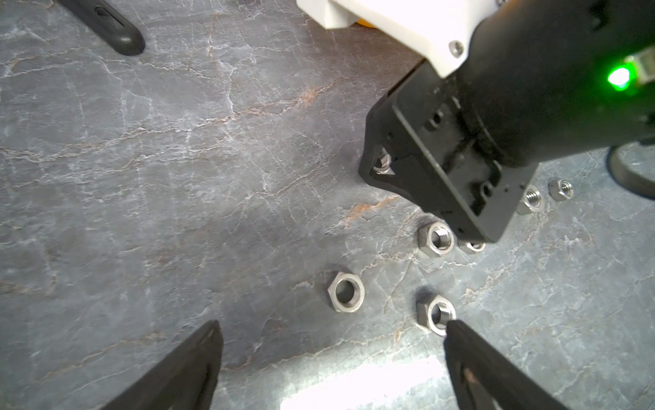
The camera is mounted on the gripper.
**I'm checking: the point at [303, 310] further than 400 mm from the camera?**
no

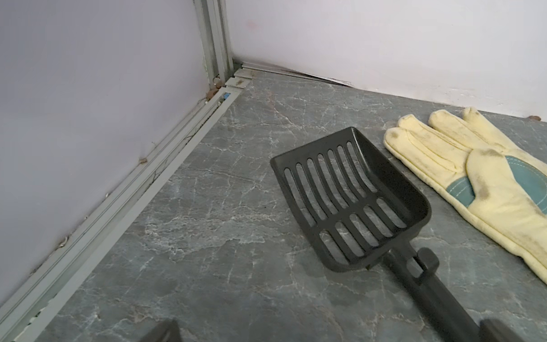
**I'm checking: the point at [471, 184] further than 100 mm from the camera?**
yes

